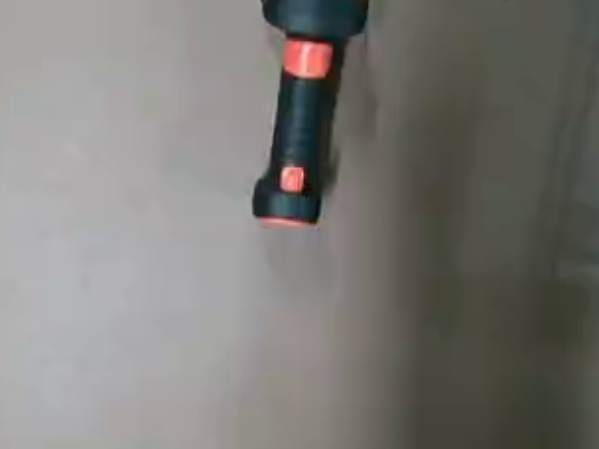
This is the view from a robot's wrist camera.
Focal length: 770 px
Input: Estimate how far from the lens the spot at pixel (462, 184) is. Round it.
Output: 61 cm
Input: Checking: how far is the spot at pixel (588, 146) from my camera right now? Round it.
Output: 62 cm
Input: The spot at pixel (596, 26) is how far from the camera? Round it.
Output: 60 cm
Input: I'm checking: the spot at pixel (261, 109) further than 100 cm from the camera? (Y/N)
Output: N
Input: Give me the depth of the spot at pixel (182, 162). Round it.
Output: 59 cm
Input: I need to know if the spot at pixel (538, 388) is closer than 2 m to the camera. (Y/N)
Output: Y
